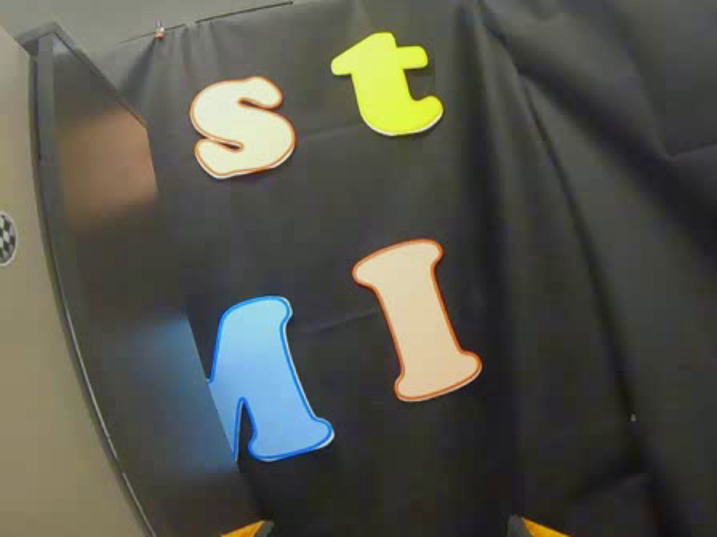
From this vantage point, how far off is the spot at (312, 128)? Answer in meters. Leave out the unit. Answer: 0.941
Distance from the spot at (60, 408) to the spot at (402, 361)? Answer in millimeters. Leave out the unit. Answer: 650
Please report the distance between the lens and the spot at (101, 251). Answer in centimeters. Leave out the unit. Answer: 39.3
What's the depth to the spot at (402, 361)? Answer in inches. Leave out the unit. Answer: 34.0
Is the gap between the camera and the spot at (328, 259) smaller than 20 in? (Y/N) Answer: N
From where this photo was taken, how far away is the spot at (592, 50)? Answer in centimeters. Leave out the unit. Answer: 77.0
